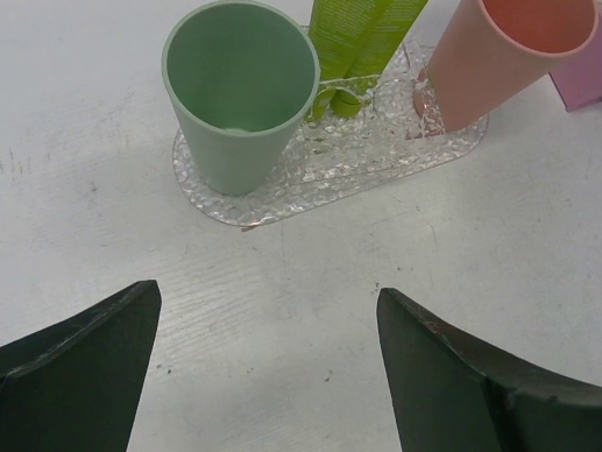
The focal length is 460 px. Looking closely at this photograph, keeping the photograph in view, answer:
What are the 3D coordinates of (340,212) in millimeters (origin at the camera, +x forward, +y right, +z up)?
(384, 33, 11)

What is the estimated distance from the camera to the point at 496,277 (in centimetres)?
39.5

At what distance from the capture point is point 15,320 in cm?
31.5

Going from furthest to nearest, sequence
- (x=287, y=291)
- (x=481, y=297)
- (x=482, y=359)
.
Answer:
(x=481, y=297) → (x=287, y=291) → (x=482, y=359)

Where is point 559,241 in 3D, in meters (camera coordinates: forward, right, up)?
(0.416, 0.231, -0.014)

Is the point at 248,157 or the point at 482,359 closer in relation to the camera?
the point at 482,359

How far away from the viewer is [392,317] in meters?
0.128

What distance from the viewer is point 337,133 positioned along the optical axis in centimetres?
40.0

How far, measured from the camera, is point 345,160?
0.395 meters

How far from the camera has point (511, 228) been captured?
0.410 meters

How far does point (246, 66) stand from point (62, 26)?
19.0 cm

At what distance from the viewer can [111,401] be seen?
10.8 centimetres

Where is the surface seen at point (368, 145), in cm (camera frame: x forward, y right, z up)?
(40.3, 5.8, 7.0)

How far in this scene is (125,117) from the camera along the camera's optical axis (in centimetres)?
37.1

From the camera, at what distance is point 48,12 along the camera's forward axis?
0.382m

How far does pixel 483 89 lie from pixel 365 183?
0.114 m

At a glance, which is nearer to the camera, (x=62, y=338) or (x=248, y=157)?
(x=62, y=338)

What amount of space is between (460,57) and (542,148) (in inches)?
6.33

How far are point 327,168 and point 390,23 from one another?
0.126 meters

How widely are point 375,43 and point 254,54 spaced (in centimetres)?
8.3

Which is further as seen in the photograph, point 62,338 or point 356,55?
point 356,55

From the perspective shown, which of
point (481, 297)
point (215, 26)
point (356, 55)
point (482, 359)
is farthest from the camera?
point (481, 297)

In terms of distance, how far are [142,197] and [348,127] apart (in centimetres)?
18.4
